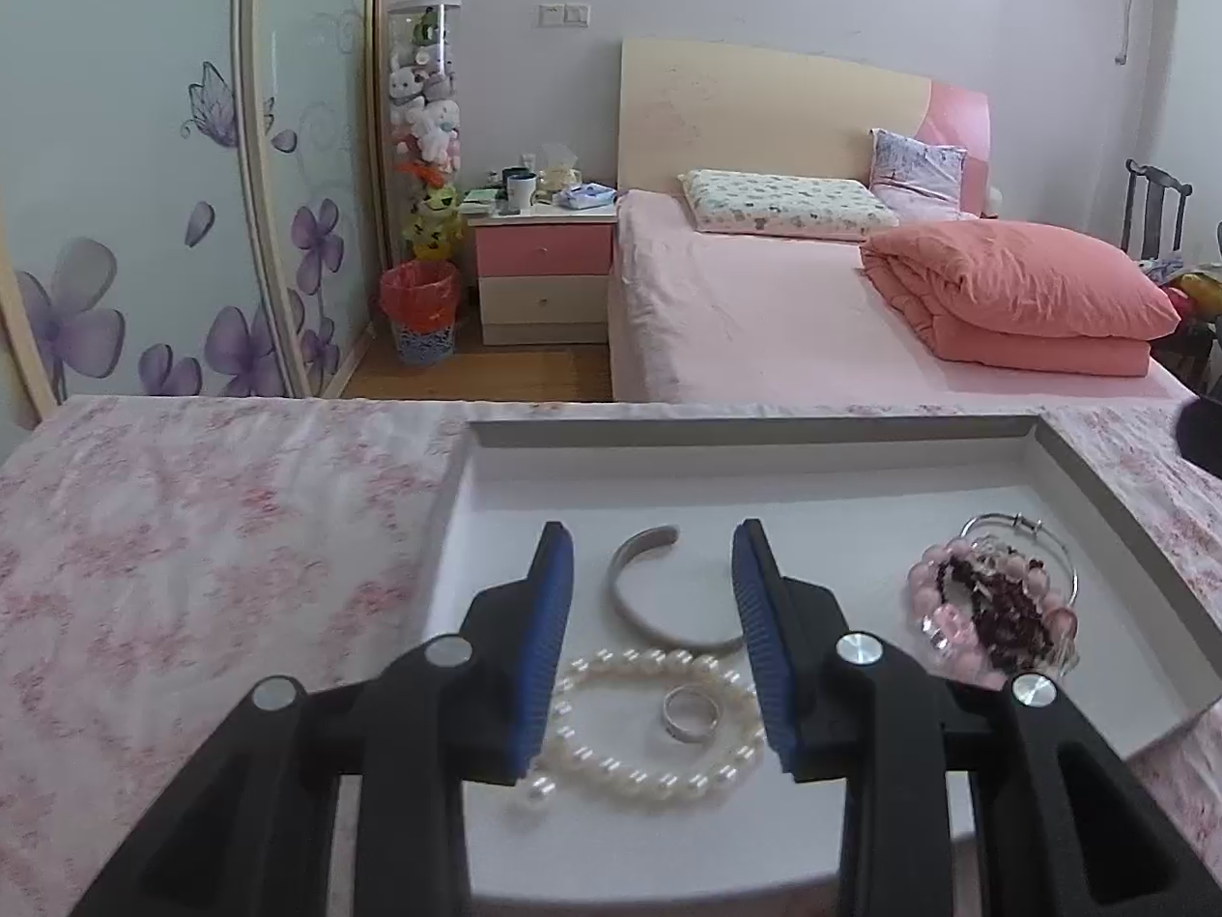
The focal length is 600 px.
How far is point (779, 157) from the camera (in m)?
1.983
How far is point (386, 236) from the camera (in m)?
2.008
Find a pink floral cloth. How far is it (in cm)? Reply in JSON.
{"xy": [159, 556], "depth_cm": 21.0}
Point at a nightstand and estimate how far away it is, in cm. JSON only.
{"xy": [546, 263], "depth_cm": 182.7}
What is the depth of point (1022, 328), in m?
1.027
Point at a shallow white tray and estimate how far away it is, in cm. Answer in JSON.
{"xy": [851, 499], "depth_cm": 28.3}
